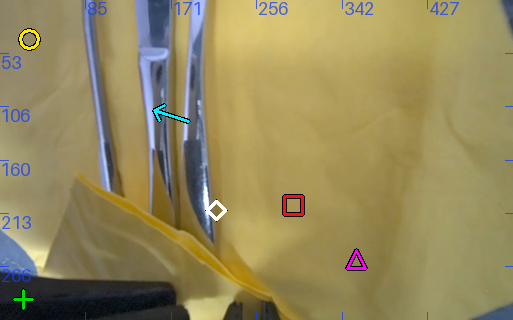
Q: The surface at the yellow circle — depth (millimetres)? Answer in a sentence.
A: It's about 100 millimetres away.
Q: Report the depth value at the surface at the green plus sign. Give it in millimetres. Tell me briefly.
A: 61 millimetres or so.
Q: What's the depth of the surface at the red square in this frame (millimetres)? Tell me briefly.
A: Close to 81 millimetres.
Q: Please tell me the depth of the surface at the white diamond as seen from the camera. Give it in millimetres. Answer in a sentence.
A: I'd estimate 89 millimetres.
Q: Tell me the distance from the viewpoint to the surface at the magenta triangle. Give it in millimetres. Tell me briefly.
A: About 80 millimetres.
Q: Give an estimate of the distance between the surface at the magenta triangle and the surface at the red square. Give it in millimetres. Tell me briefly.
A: roughly 25 millimetres
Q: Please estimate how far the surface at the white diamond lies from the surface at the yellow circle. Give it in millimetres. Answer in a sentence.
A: My estimate is 98 millimetres.
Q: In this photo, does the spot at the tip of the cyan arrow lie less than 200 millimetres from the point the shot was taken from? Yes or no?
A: Yes.
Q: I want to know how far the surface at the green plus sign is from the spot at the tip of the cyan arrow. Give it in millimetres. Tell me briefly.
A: ~60 millimetres
